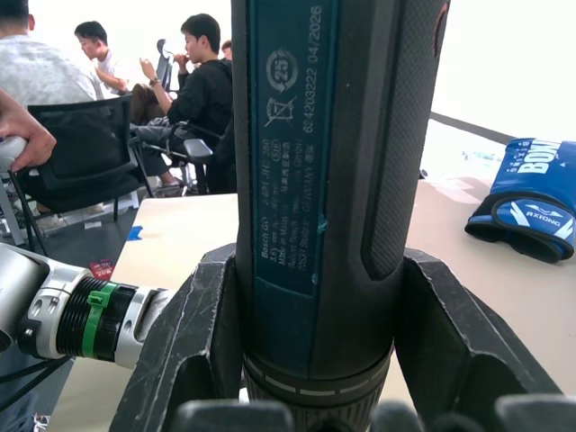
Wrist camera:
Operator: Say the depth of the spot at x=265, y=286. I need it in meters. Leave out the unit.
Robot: 0.069
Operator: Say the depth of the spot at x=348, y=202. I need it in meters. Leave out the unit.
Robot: 0.059
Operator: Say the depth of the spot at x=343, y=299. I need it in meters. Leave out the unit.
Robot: 0.065
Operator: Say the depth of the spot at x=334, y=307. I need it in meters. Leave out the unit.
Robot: 0.066
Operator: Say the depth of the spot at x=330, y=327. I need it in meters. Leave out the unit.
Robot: 0.068
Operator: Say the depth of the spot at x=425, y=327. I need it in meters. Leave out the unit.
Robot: 0.068
